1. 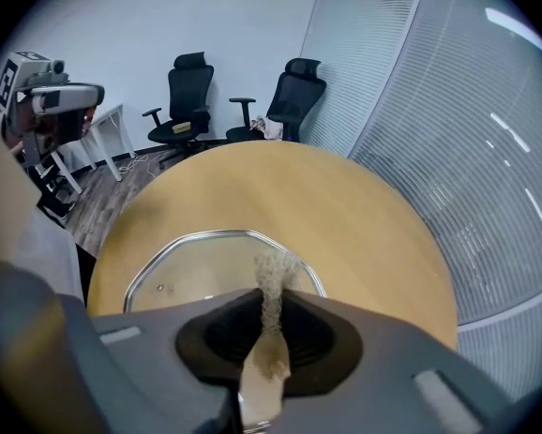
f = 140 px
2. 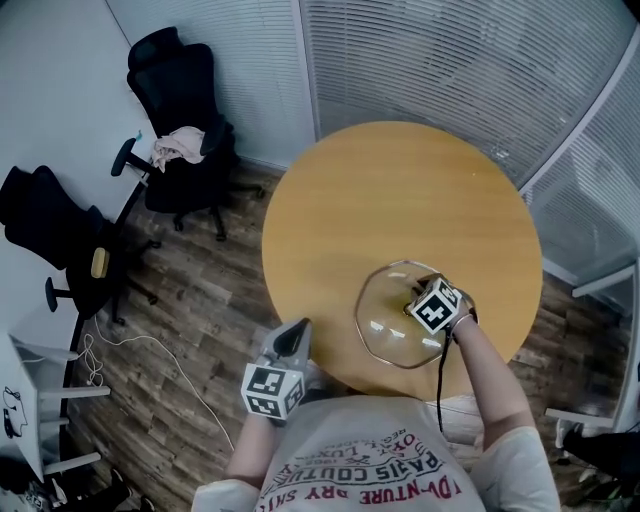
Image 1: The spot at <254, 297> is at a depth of 90 mm.
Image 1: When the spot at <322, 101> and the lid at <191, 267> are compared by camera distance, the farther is the spot at <322, 101>.
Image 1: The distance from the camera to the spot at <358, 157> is 742 mm.
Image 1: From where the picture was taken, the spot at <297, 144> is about 517 mm away.
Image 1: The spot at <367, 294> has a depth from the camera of 211 mm.
